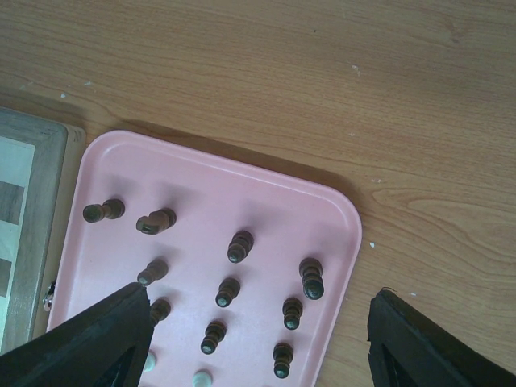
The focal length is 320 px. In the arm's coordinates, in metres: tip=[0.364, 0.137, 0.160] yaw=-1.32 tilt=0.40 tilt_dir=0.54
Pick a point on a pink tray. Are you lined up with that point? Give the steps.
Pink tray: pixel (298, 219)
Going straight down, the gripper lands at: (286, 225)
Gap right in the image ≈ 0.009 m
Gap up in the image ≈ 0.005 m
Image right, in the arm's axes = (cos(yaw), sin(yaw)) = (cos(-1.32), sin(-1.32)) = (0.248, -0.969)
Image up, in the arm's axes = (-sin(yaw), cos(yaw)) = (0.969, 0.248)
Move = gap right × image right + gap up × image up = 0.009 × (0.248, -0.969) + 0.005 × (0.969, 0.248) = (0.007, -0.007) m
Target = tip + move = (0.364, 0.137) + (0.007, -0.007) = (0.371, 0.130) m
Distance to move = √(0.007² + (-0.007)²) = 0.010 m
Lined up (within 0.02 m)? 0.010 < 0.02, so yes
